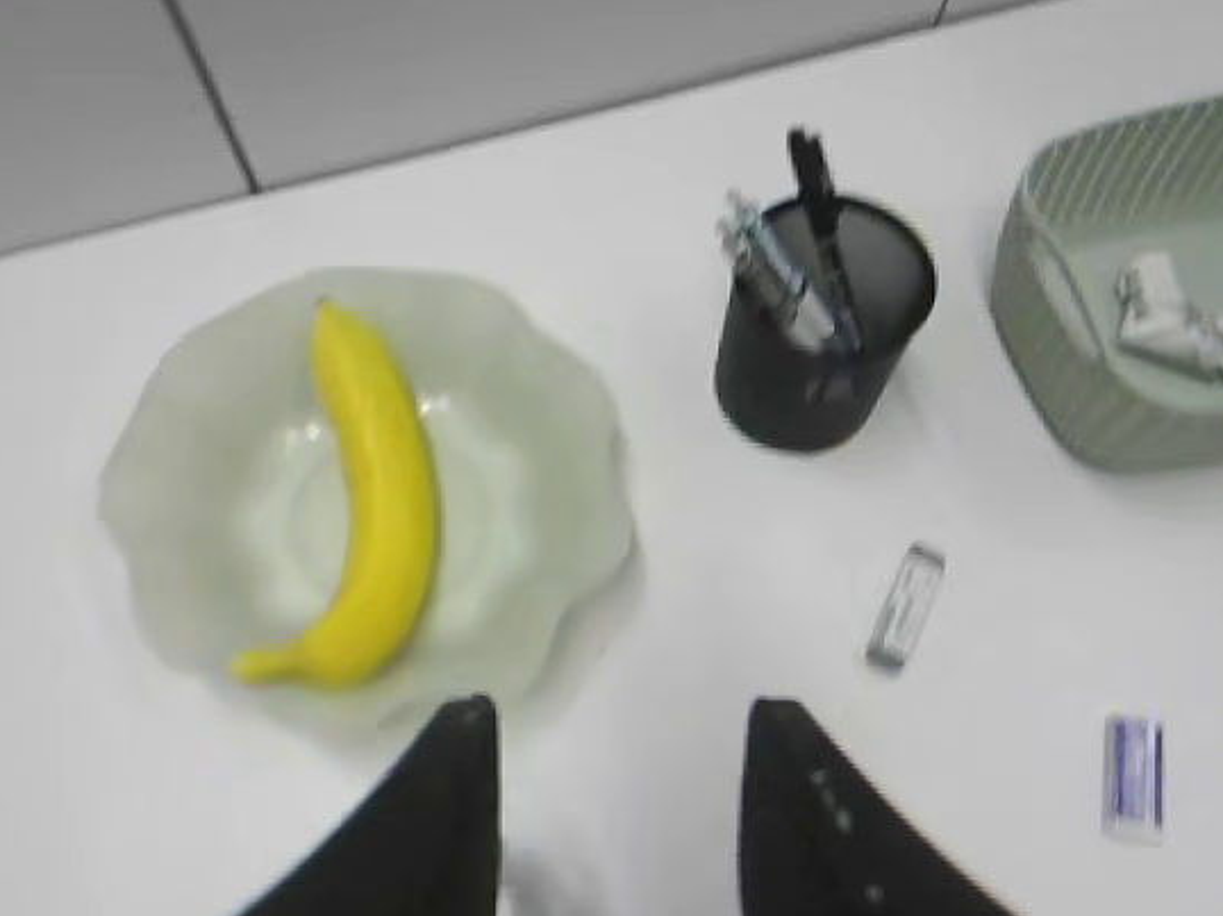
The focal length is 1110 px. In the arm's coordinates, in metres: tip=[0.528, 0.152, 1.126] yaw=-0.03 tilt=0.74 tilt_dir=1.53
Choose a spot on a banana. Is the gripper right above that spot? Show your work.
Banana: pixel (371, 617)
Spot straight below the gripper: (593, 887)
Offset right in the image ≈ -0.090 m
Offset up in the image ≈ 0.099 m
Image right, in the arm's axes = (cos(yaw), sin(yaw)) = (cos(-0.03), sin(-0.03)) = (1.000, -0.030)
Image up, in the arm's axes = (-sin(yaw), cos(yaw)) = (0.030, 1.000)
Move = offset right × image right + offset up × image up = -0.090 × (1.000, -0.030) + 0.099 × (0.030, 1.000) = (-0.087, 0.102) m
New position = tip + move = (0.528, 0.152) + (-0.087, 0.102) = (0.441, 0.254) m
Length of the move = √((-0.087)² + 0.102²) = 0.134 m
Lined up (within 0.02 m)? 0.134 ≥ 0.02, so no
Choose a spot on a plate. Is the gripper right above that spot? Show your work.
Plate: pixel (223, 503)
Spot straight below the gripper: (593, 887)
Offset right in the image ≈ -0.166 m
Offset up in the image ≈ 0.157 m
Image right, in the arm's axes = (cos(yaw), sin(yaw)) = (cos(-0.03), sin(-0.03)) = (1.000, -0.030)
Image up, in the arm's axes = (-sin(yaw), cos(yaw)) = (0.030, 1.000)
Move = offset right × image right + offset up × image up = -0.166 × (1.000, -0.030) + 0.157 × (0.030, 1.000) = (-0.161, 0.162) m
New position = tip + move = (0.528, 0.152) + (-0.161, 0.162) = (0.367, 0.314) m
Length of the move = √((-0.161)² + 0.162²) = 0.228 m
Lined up (within 0.02 m)? 0.228 ≥ 0.02, so no
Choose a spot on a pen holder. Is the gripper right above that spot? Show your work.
Pen holder: pixel (794, 401)
Spot straight below the gripper: (593, 887)
Offset right in the image ≈ 0.083 m
Offset up in the image ≈ 0.195 m
Image right, in the arm's axes = (cos(yaw), sin(yaw)) = (cos(-0.03), sin(-0.03)) = (1.000, -0.030)
Image up, in the arm's axes = (-sin(yaw), cos(yaw)) = (0.030, 1.000)
Move = offset right × image right + offset up × image up = 0.083 × (1.000, -0.030) + 0.195 × (0.030, 1.000) = (0.089, 0.193) m
New position = tip + move = (0.528, 0.152) + (0.089, 0.193) = (0.617, 0.345) m
Length of the move = √(0.089² + 0.193²) = 0.213 m
Lined up (within 0.02 m)? 0.213 ≥ 0.02, so no
